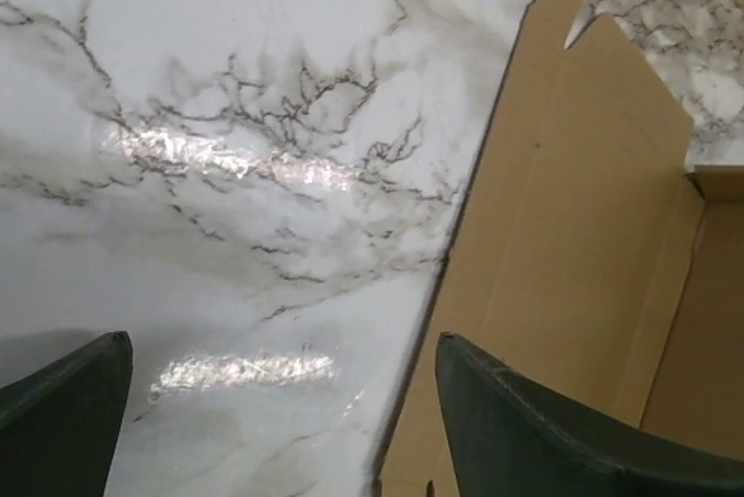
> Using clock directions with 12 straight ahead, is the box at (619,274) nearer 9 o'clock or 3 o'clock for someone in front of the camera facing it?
9 o'clock
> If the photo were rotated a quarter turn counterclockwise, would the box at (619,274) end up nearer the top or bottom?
Top
